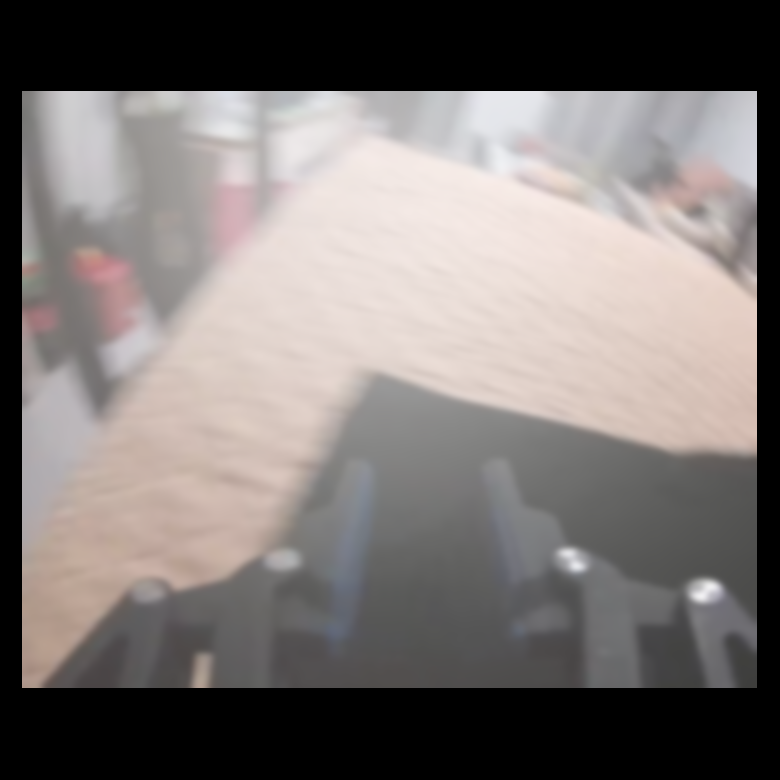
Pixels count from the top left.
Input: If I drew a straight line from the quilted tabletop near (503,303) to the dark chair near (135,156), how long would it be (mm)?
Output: 413
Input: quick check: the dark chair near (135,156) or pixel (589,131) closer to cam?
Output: dark chair near (135,156)
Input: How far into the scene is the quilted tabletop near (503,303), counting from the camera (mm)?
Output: 325
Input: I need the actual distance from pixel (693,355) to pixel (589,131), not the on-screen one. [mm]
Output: 4208
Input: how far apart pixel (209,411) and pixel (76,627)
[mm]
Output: 111
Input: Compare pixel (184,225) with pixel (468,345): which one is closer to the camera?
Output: pixel (468,345)
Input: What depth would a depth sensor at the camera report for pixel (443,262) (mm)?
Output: 351
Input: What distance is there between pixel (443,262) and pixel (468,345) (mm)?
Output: 106
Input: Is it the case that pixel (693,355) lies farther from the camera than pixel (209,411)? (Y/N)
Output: Y
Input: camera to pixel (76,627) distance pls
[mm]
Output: 110
